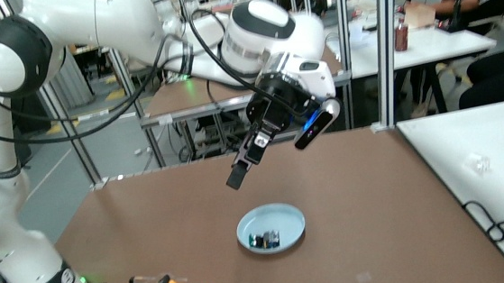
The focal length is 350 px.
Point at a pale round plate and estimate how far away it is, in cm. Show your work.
Location: (282, 218)
Edge pixels: (237, 228), (304, 228)
Apparent size = 304 - 237 = 67 px
True size ≈ 18.1 cm
Distance from the camera = focal length * true size / apparent size = 350 * 18.1 / 67 = 94.6 cm
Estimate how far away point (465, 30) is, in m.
2.152
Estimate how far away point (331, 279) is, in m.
0.779
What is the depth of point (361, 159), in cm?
115.1
